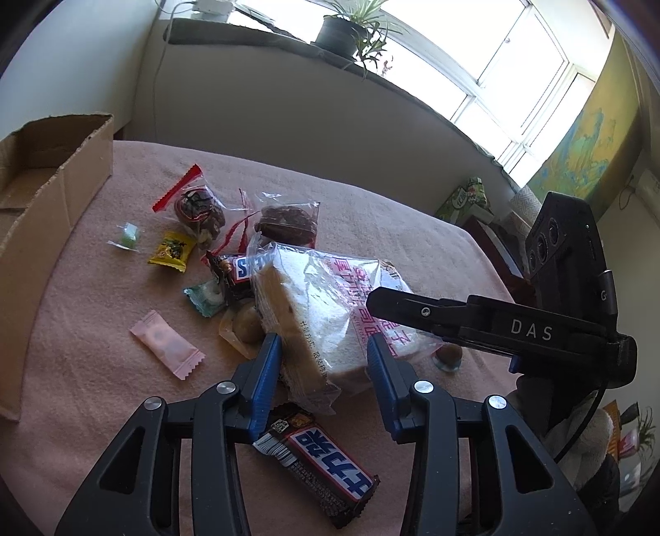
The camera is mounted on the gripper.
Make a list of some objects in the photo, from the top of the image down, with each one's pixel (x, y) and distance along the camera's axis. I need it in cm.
- green snack bag: [476, 195], 83.2 cm
- red clear snack packet: [191, 202], 16.3 cm
- red clear snack packet: [280, 218], 19.5 cm
- yellow candy packet: [174, 251], 15.7 cm
- brown chocolate bar: [232, 270], 15.1 cm
- pink wrapped candy: [179, 355], 12.1 cm
- brown chocolate bar: [342, 488], 9.5 cm

